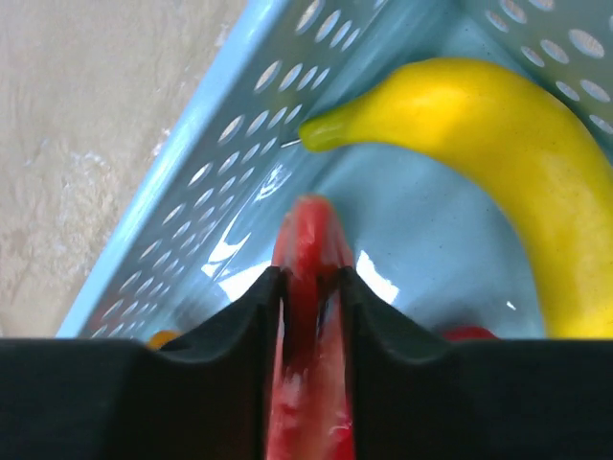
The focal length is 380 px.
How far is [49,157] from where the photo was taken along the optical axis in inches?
7.36

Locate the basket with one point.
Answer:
(192, 192)

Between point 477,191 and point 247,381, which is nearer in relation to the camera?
point 247,381

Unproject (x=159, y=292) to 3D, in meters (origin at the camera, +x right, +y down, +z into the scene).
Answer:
(-0.066, 0.025, 0.162)

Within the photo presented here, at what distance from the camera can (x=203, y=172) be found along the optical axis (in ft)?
0.312

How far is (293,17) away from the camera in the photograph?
0.070 meters

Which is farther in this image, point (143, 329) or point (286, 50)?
point (143, 329)

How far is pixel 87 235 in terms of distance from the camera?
20.2 cm

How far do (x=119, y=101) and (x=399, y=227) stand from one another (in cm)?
13.6

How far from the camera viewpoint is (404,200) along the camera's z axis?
15.4 centimetres

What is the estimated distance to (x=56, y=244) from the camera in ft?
0.687

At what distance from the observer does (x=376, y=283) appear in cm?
17.2

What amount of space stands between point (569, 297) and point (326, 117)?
0.103 meters

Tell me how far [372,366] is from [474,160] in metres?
0.077

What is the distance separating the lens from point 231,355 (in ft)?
0.210

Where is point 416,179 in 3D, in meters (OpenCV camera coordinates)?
(0.041, -0.022, 0.150)

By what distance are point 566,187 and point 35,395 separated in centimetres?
12.5

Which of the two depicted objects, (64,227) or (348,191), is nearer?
(348,191)
